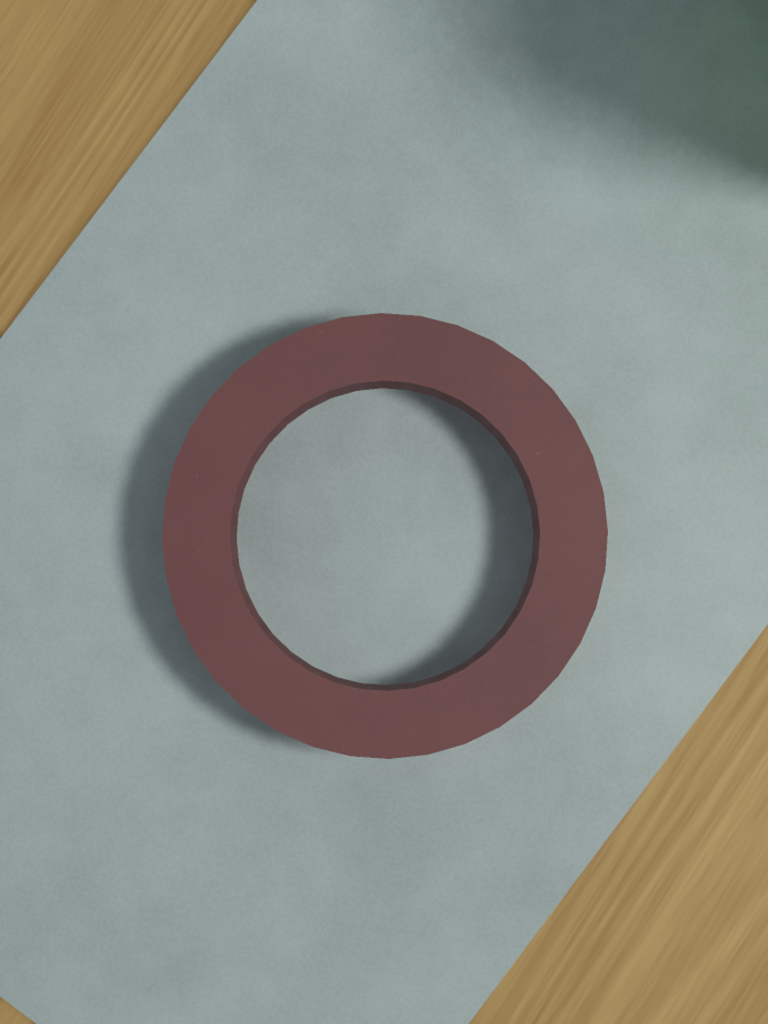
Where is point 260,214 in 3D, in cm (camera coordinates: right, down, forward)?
(-3.2, -7.6, 54.8)

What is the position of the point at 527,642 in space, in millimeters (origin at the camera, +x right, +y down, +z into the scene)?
(35, 32, 521)

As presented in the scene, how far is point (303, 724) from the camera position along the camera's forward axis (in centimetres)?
52.1

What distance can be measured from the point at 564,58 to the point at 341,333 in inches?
3.78

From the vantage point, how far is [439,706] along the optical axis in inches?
20.51

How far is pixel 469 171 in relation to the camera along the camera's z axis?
0.548 meters

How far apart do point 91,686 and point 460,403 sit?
0.119 metres

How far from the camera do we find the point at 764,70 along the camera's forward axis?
21.59 inches

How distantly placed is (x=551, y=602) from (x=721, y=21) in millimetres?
158

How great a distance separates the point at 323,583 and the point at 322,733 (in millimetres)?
44

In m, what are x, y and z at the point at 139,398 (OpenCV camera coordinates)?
(-0.063, -0.029, 0.547)

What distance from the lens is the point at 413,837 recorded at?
54.4cm

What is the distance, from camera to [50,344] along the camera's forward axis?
0.547m

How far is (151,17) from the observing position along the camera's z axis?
55.0 centimetres

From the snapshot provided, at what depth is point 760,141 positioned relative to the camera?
54.8 centimetres

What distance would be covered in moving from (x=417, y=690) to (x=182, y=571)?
0.064m

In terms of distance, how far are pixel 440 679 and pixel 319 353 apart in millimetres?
86

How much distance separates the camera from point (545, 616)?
1.710 feet
